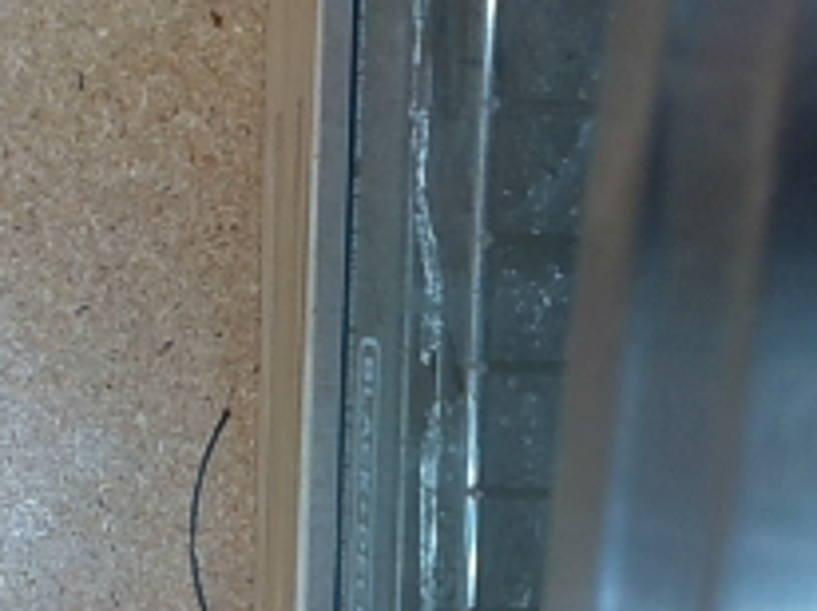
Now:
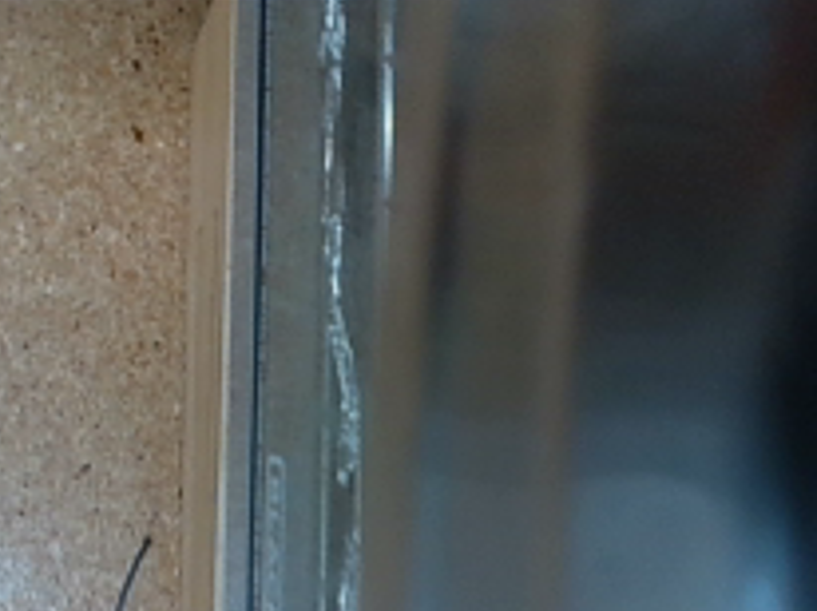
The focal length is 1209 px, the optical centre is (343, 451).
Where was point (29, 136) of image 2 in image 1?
[113, 22]
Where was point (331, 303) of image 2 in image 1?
[417, 193]
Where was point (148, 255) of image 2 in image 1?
[226, 140]
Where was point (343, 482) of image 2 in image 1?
[425, 361]
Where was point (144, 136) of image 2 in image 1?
[223, 22]
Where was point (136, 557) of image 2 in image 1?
[216, 428]
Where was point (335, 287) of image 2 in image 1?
[421, 179]
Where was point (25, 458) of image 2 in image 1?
[112, 335]
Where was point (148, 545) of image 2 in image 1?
[227, 417]
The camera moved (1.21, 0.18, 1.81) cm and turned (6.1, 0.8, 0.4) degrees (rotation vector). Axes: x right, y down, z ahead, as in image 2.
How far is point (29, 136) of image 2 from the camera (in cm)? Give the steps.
Same point in image 1: (113, 22)
Lens distortion: small
Without the rotation = (113, 22) rotated by (-6.1, -0.8, -0.4) degrees = (100, 163)
Disparity in x = 100 - 29 = 71 px
Pixels from centre = 100 - 343 = -243 px
Depth = (focal length * move right - pixels from centre * move ahead) / disparity = (1209 * 1.21 - (-243) * 1.81) / 71 = (1462.89 - (-439.83)) / 71 = 1902.72 / 71 = 26.8 cm
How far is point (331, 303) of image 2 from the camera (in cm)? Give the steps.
Same point in image 1: (417, 193)
Lens distortion: small
Without the rotation = (417, 193) rotated by (-6.1, -0.8, -0.4) degrees = (398, 325)
Disparity in x = 398 - 331 = 67 px
Pixels from centre = 398 - 343 = 55 px
Depth = (focal length * move right - pixels from centre * move ahead) / disparity = (1209 * 1.21 - 55 * 1.81) / 67 = (1462.89 - 99.55) / 67 = 1363.34 / 67 = 20.3 cm
